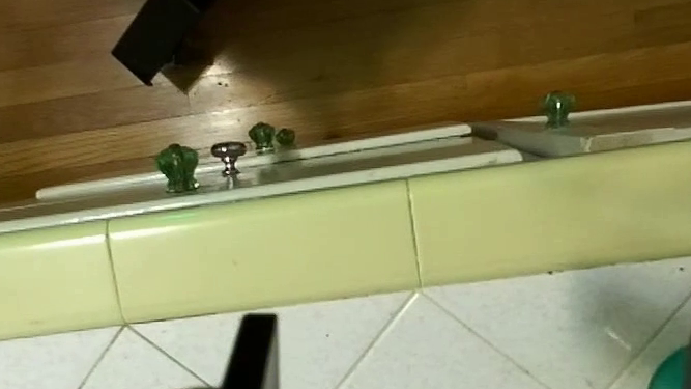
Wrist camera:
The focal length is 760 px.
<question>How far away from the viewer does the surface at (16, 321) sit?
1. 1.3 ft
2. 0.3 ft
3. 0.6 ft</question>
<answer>1. 1.3 ft</answer>
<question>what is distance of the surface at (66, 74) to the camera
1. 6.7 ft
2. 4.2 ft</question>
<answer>2. 4.2 ft</answer>
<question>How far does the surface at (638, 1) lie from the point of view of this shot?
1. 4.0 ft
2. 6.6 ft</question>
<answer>1. 4.0 ft</answer>
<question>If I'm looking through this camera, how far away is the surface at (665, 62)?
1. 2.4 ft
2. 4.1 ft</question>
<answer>2. 4.1 ft</answer>
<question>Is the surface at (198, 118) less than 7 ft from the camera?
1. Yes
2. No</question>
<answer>1. Yes</answer>
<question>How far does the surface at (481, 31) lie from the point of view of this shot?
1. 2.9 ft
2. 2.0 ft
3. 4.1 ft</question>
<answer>3. 4.1 ft</answer>
